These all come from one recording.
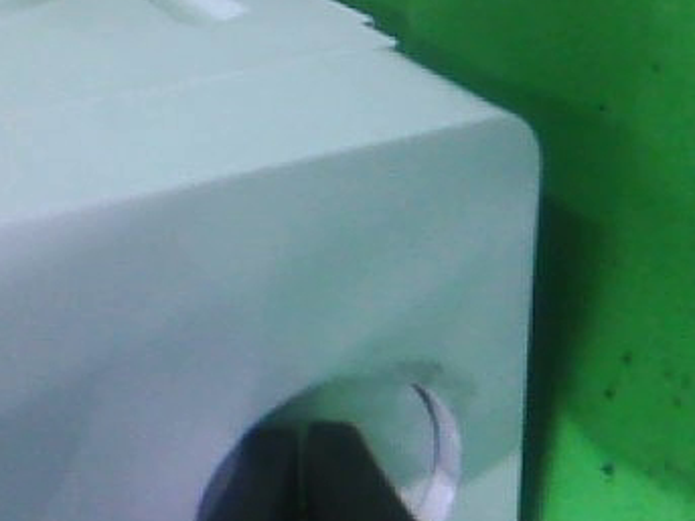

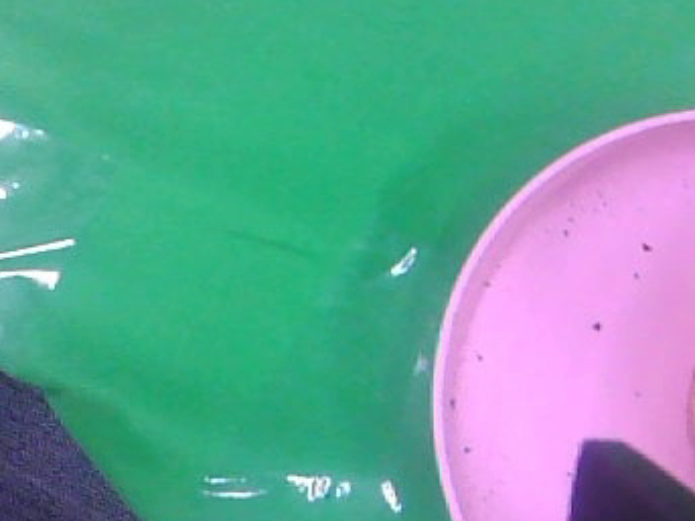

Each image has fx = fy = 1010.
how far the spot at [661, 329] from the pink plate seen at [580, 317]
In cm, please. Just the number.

2.8

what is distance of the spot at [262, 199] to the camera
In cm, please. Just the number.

36.4

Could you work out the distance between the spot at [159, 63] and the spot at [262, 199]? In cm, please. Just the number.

6.6

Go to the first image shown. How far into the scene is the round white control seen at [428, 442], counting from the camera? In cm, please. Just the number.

12.3

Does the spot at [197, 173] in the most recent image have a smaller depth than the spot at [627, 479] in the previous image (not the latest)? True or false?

false

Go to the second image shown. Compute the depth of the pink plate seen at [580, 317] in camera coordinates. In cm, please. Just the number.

35.9

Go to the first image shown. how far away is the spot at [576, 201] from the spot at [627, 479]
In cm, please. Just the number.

3.6

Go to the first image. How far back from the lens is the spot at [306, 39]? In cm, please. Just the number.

13.9

